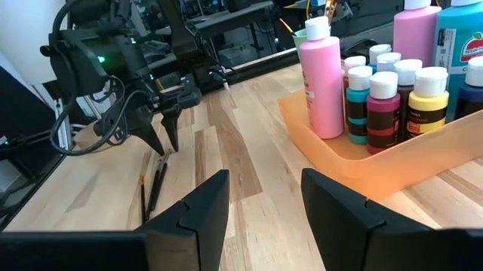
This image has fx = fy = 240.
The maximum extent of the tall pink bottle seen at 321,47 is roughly 16.2 cm.
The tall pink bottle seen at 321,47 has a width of 4.7 cm.
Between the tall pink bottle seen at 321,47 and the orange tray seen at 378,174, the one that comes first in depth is the orange tray.
